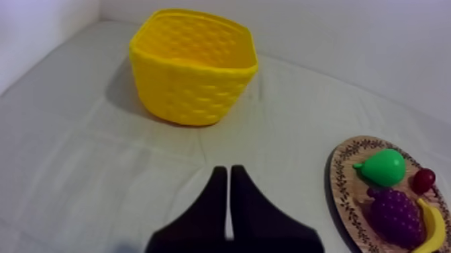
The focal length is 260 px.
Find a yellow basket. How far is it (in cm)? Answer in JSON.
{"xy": [193, 55], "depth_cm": 54.6}
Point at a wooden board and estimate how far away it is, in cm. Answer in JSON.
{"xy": [360, 147], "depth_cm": 46.7}
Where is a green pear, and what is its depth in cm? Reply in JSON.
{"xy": [382, 169], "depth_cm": 38.4}
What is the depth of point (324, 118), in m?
0.534
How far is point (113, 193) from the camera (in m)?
0.298
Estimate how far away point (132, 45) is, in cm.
33.8
